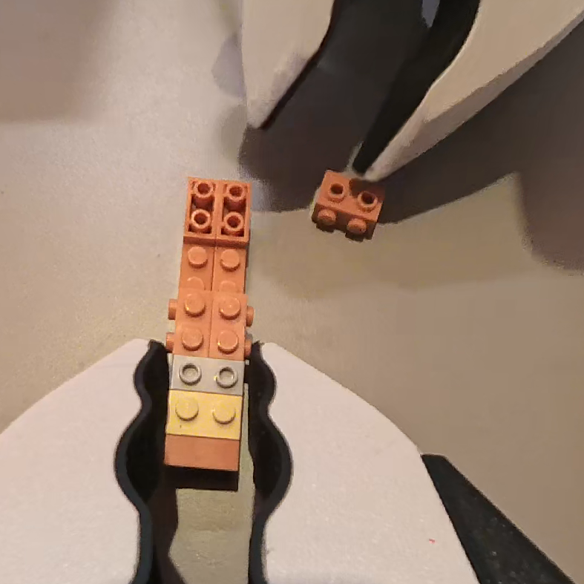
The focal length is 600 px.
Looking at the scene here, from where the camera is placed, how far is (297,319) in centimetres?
15.6

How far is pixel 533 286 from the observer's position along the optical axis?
16.8 cm

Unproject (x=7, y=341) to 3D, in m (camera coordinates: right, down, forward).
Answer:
(-0.072, 0.013, 0.142)

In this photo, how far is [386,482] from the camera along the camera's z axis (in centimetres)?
8.7

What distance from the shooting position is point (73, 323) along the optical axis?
146 millimetres

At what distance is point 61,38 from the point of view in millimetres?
180

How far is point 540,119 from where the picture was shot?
0.623 feet

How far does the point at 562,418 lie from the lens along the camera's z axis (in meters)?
0.155

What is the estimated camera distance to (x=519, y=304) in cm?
16.6

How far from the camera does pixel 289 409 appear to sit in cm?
10.2
